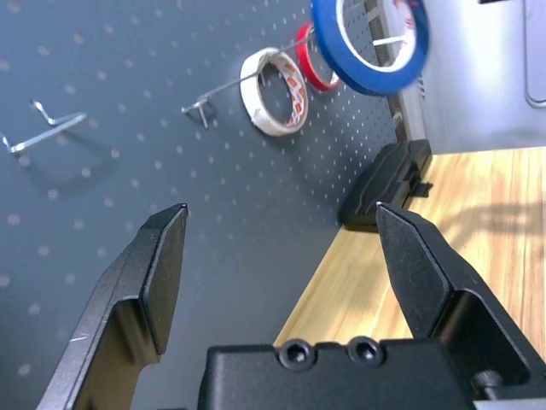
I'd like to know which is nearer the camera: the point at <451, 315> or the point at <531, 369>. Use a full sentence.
Looking at the point at <451, 315> and the point at <531, 369>, what sits nearer the lens is the point at <531, 369>.
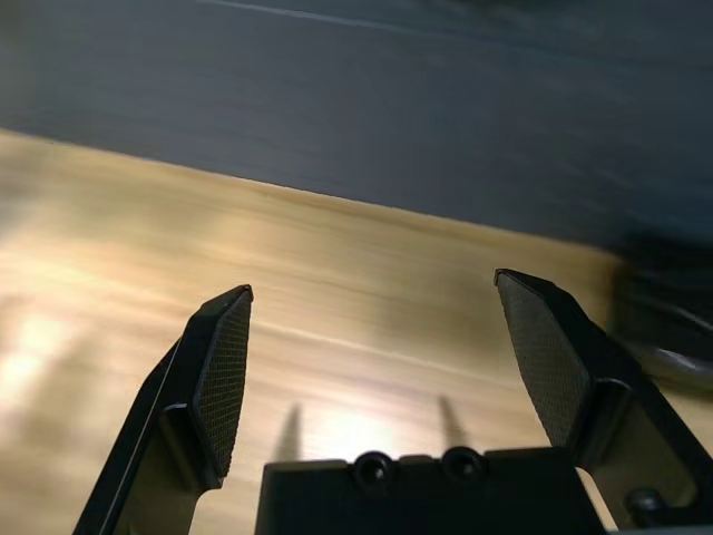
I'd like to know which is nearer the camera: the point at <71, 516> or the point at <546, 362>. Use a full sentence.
Looking at the point at <71, 516> and the point at <546, 362>, what sits nearer the lens is the point at <546, 362>.
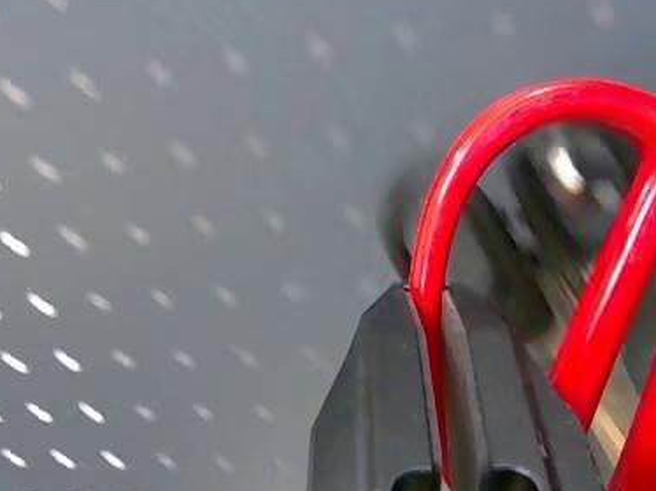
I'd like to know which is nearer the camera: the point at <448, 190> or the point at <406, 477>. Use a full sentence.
Looking at the point at <448, 190> and the point at <406, 477>, what sits nearer the lens is the point at <406, 477>.
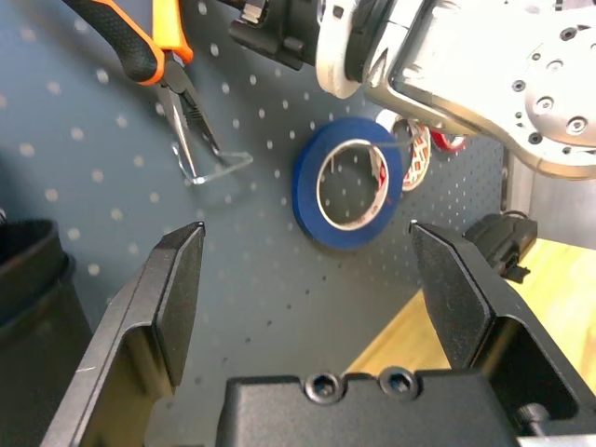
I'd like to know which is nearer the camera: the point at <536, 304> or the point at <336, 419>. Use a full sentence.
Looking at the point at <536, 304> and the point at <336, 419>, what sits nearer the lens is the point at <336, 419>.
